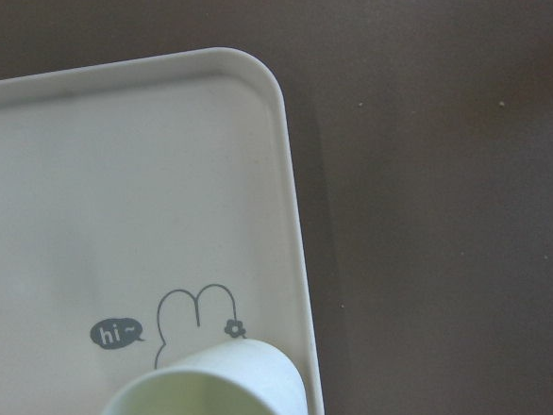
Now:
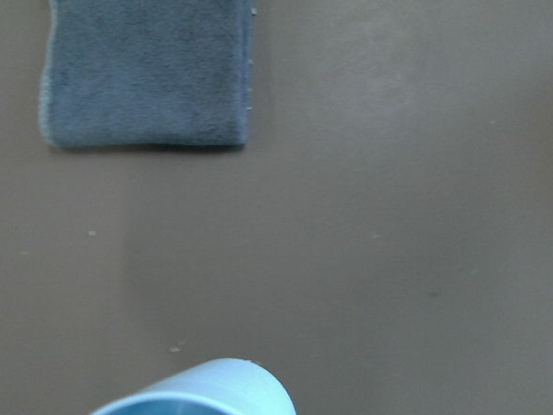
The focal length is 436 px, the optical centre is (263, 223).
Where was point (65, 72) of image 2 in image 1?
out of view
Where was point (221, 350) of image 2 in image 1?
out of view
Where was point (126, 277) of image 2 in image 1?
out of view
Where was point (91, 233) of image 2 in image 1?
out of view
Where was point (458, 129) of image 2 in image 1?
out of view
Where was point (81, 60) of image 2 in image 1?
out of view
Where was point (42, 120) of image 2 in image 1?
out of view
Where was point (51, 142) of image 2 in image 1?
out of view
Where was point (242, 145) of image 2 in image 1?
out of view
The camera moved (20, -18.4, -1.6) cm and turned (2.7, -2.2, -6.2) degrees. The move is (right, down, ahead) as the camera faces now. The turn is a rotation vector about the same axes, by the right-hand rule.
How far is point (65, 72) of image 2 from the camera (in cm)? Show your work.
In image 1: out of view, so can't triangulate
Depth ≈ 26.6 cm
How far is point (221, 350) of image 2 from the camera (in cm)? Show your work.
In image 1: out of view, so can't triangulate
Depth ≈ 24.6 cm
